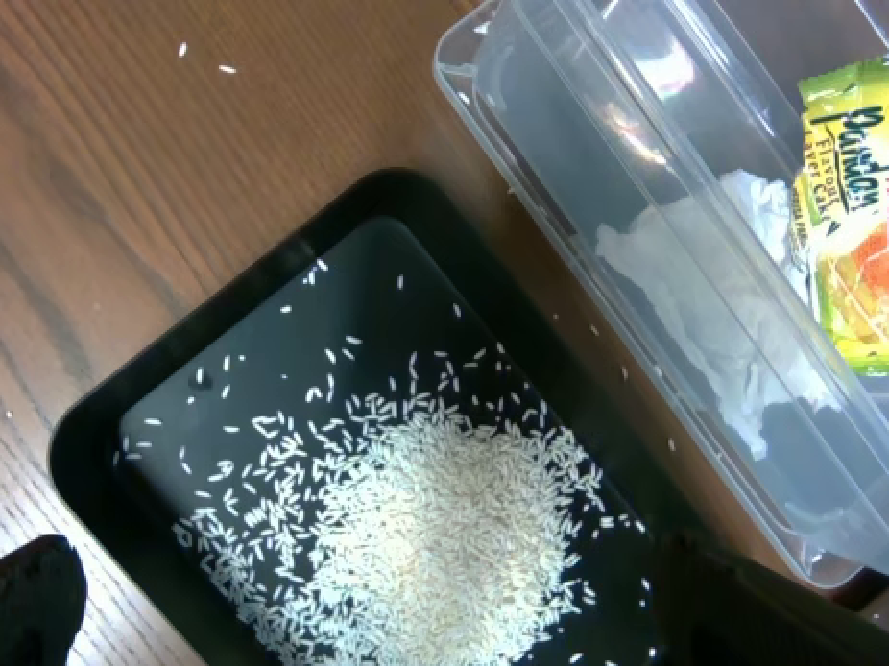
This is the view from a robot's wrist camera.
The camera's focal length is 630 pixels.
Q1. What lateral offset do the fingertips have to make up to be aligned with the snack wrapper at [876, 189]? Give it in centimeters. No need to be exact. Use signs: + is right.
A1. +21

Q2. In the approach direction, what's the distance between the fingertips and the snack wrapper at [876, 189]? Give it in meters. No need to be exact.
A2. 0.19

